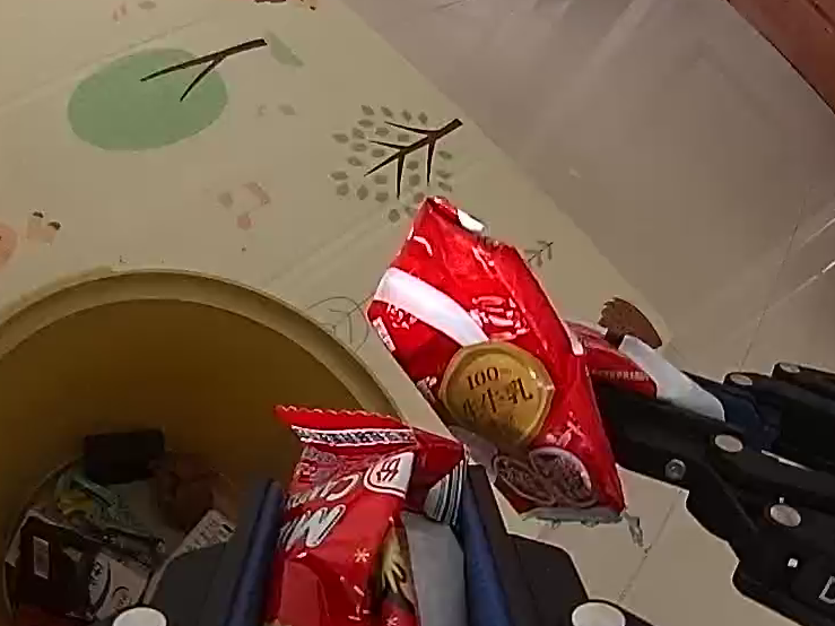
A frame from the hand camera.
Could you tell me the width of the long red snack wrapper at column 461, row 309?
31 mm
How far is the trash bin at column 197, row 359 from where the picture was taken?
457 mm
Longest side of the long red snack wrapper at column 461, row 309 — how long?
69 mm
Depth estimate for the long red snack wrapper at column 461, row 309, please.
135 mm
Straight-line distance, the long red snack wrapper at column 461, row 309 to the trash bin at column 197, row 359?
349 mm
